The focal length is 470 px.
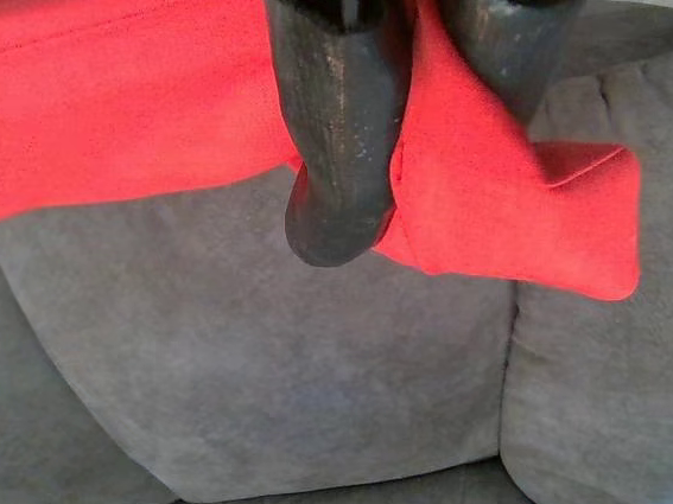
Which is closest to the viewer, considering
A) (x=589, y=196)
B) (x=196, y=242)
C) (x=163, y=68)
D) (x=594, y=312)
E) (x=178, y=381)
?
(x=589, y=196)

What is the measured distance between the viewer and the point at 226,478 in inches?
23.68

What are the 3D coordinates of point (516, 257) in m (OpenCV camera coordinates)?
(0.025, 0.001, 0.064)

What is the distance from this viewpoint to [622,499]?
461 mm

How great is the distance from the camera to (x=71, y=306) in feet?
1.423

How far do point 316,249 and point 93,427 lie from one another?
1.896 feet

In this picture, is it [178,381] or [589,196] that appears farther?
[178,381]

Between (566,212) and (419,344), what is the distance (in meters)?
0.401

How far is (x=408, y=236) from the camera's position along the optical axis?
0.067 m

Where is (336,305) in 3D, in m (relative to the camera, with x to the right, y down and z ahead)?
(0.000, 0.047, 0.414)

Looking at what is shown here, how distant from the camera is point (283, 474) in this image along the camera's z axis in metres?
0.594

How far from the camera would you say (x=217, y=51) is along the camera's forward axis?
9.5 cm

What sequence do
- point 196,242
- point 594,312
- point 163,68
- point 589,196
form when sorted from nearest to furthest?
1. point 589,196
2. point 163,68
3. point 594,312
4. point 196,242

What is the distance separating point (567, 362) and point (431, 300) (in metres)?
0.123

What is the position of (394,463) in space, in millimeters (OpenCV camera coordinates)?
(73, 266, 585)

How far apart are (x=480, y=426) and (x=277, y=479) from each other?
26.8 centimetres

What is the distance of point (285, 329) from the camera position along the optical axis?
427 mm

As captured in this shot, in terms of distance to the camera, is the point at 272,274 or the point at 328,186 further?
the point at 272,274

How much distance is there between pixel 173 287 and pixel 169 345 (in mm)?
66

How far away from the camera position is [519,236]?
2.41 inches

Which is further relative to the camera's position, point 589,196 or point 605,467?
point 605,467

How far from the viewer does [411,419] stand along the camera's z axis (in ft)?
1.708

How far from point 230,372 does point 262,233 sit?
0.158 metres
